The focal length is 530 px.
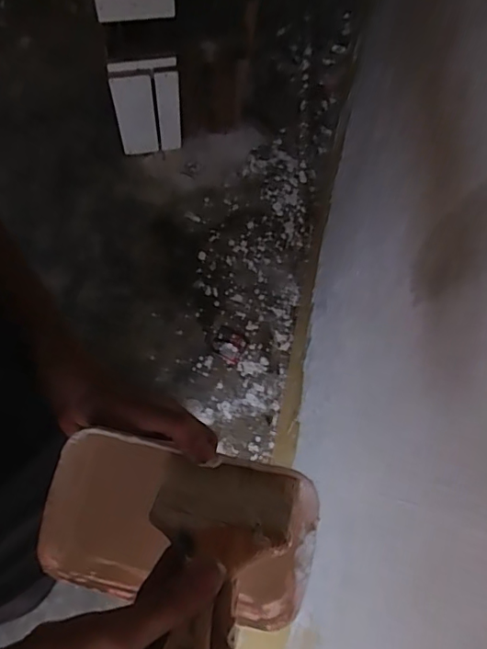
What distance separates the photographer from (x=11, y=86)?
158.8 cm

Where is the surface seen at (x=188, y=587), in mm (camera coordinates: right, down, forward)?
(-33, 155, 305)

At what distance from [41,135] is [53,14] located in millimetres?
380

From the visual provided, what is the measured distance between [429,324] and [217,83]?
42.12 inches

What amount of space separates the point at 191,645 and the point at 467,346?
0.356m

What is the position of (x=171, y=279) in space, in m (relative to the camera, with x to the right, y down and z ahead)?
(-0.215, -0.129, 1.520)

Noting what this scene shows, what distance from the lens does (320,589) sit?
76.5cm

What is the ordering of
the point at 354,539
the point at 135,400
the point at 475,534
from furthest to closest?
the point at 354,539, the point at 475,534, the point at 135,400

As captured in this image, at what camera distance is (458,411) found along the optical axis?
493 mm

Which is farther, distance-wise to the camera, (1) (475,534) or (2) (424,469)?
(2) (424,469)

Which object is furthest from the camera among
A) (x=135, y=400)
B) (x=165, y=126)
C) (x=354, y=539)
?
(x=165, y=126)

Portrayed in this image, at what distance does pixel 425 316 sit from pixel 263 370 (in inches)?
34.49

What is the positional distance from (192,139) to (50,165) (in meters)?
0.438

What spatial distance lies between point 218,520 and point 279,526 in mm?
40

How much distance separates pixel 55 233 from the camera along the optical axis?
1500 mm

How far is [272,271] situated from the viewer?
154.6cm

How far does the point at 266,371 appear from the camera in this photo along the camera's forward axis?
1.470m

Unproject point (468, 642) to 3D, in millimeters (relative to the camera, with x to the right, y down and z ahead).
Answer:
(168, 241, 415)

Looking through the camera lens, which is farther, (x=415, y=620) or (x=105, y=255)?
(x=105, y=255)

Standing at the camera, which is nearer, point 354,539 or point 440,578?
point 440,578

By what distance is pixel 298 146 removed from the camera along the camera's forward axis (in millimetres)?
1605

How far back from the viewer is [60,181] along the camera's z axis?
1538 mm

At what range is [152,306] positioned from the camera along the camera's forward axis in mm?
1502
